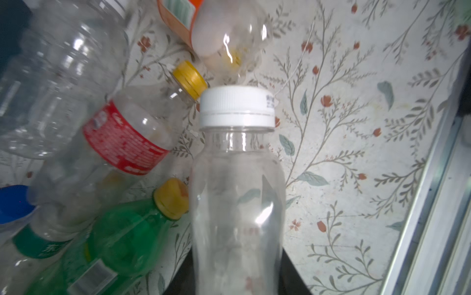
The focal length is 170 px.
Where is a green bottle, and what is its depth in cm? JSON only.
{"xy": [113, 252], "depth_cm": 11.8}
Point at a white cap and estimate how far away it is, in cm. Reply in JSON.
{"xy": [234, 106], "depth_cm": 6.9}
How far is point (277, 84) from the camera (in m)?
0.173
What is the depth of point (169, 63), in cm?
18.1
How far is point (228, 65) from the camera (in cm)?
13.1
